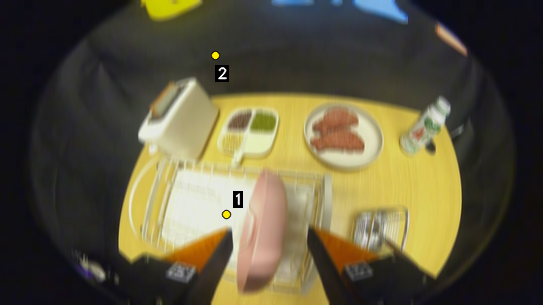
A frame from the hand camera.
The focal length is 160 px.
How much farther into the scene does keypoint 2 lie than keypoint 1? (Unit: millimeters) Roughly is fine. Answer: 72 mm
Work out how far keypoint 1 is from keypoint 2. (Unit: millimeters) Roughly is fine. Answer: 515 mm
